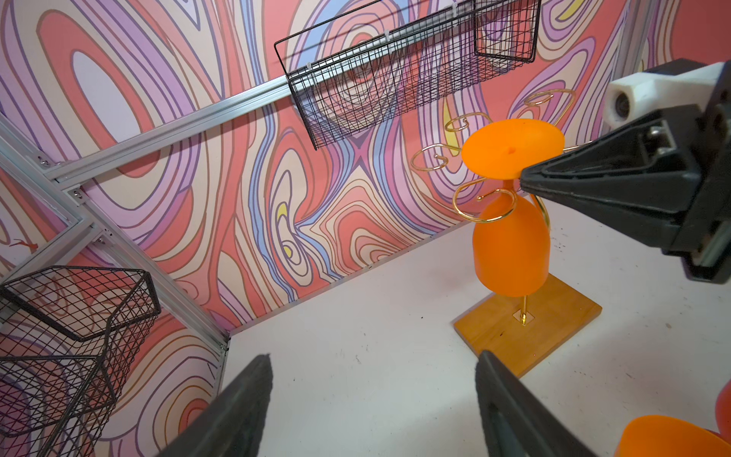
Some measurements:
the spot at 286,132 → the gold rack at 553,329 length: 59.8 cm
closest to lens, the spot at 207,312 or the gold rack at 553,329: the gold rack at 553,329
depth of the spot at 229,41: 43.8 cm
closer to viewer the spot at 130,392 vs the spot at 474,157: the spot at 474,157
